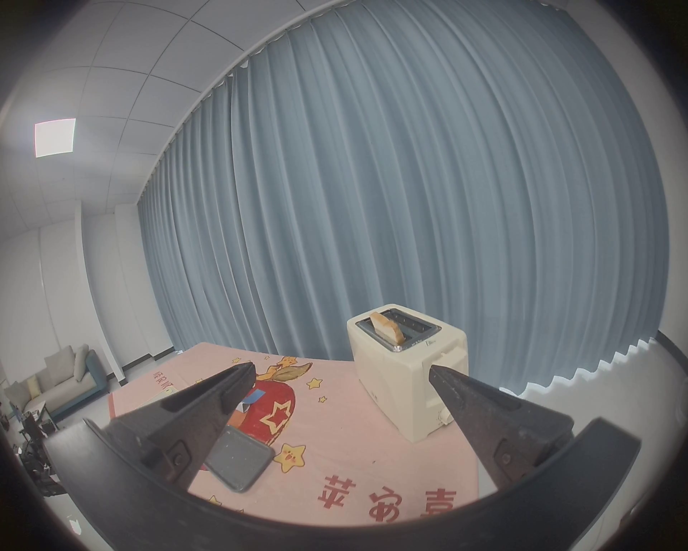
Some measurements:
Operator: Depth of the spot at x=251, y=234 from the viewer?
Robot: ~1131 mm
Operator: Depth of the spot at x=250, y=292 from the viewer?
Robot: ~1256 mm
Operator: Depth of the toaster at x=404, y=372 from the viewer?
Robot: ~216 mm
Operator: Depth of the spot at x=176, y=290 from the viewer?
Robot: ~1883 mm
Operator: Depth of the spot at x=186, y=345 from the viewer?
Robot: ~2199 mm
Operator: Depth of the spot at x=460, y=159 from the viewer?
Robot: ~663 mm
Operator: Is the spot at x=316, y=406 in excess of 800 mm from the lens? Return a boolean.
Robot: false
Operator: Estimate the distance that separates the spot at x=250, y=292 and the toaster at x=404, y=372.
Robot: ~1284 mm
